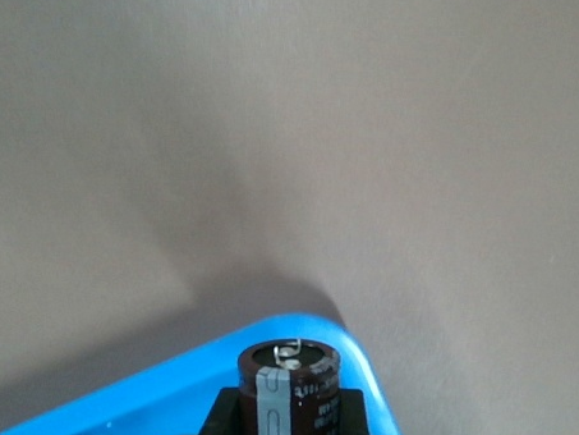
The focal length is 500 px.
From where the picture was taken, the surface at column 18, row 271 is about 238 millimeters away.
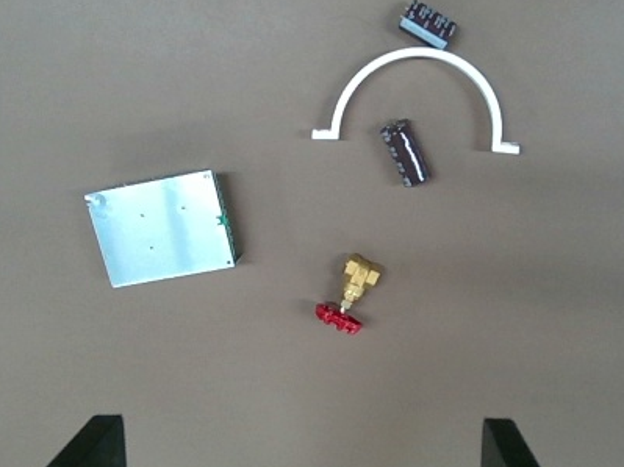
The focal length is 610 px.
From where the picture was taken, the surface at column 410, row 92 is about 583 millimeters away.
